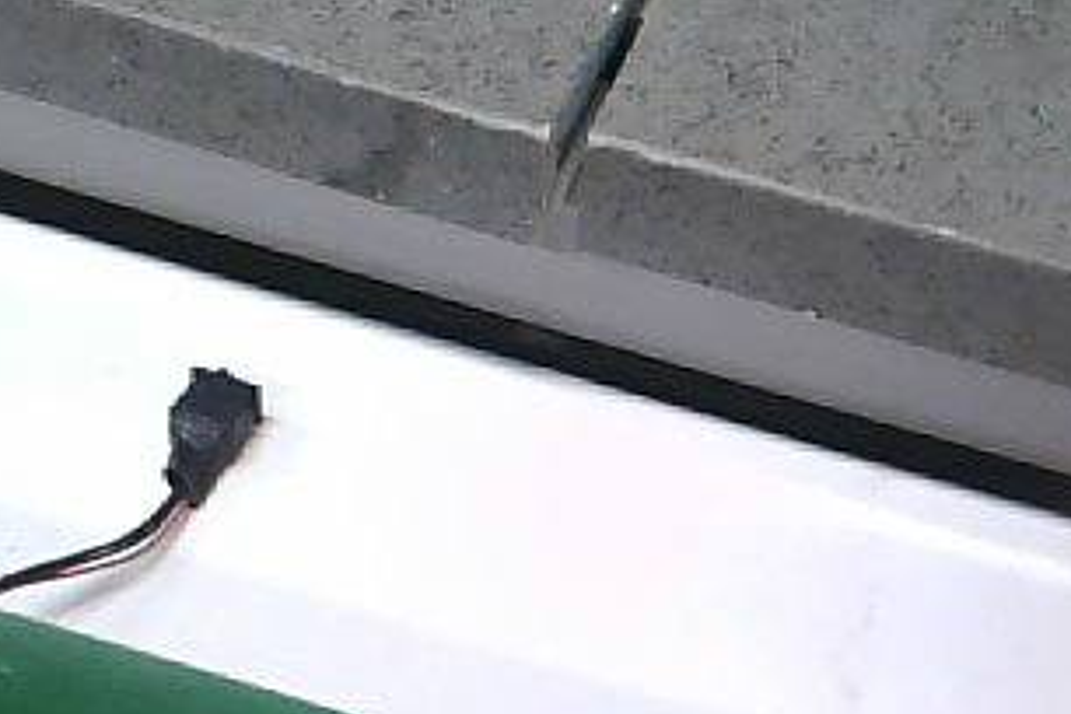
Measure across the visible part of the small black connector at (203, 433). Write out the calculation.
True size ≈ 3.7 cm
Edges: (172, 486), (237, 378)
Size in the image = √((237 - 172)² + (486 - 378)²) = 126 px
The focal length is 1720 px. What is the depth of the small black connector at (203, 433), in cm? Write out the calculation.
Distance from the camera = focal length × true size / size in the image = 1720 × 3.7 / 126 = 50.5 cm
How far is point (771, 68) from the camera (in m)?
0.479
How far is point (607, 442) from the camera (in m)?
0.509
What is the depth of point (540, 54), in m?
0.471
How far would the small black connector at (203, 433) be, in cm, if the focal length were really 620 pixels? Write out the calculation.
Distance from the camera = focal length × true size / size in the image = 620 × 3.7 / 126 = 18.2 cm
